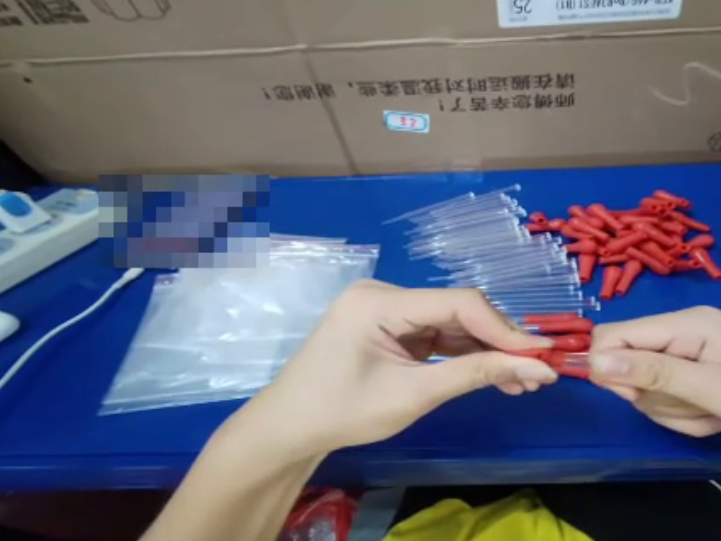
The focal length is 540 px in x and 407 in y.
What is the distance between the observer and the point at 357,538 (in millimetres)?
602

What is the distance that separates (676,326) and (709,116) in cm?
38.5

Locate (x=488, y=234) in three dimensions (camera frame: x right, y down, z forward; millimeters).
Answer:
(111, -43, 465)

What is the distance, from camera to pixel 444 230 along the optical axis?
48.2cm

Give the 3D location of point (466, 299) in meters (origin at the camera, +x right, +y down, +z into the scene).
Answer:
(0.044, 0.016, 0.224)

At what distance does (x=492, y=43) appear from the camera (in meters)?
0.447

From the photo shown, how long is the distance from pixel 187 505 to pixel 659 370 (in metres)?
0.217

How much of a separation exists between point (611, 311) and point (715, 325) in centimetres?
16.4

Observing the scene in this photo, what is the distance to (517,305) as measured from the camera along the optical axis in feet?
1.285

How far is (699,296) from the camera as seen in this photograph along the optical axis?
389mm

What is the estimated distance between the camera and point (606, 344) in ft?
0.760

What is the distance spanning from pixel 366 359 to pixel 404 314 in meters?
0.030

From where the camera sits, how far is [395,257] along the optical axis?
1.547 feet

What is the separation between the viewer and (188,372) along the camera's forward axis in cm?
41.3

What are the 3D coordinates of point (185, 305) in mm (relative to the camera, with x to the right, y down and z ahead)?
(-127, 35, 462)

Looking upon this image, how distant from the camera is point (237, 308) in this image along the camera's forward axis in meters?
0.445
